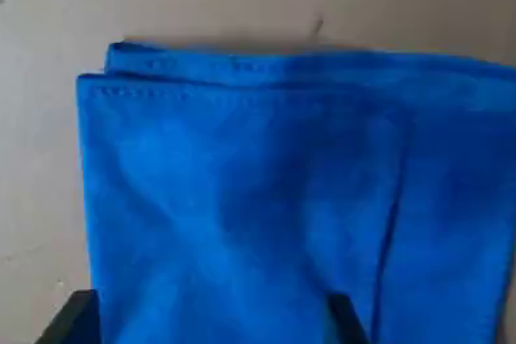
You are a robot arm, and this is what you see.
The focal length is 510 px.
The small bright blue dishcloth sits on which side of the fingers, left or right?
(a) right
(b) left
(a) right
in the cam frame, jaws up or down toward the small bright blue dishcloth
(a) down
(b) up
(b) up
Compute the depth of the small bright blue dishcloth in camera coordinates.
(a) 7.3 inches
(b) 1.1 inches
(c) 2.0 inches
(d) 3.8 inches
(a) 7.3 inches
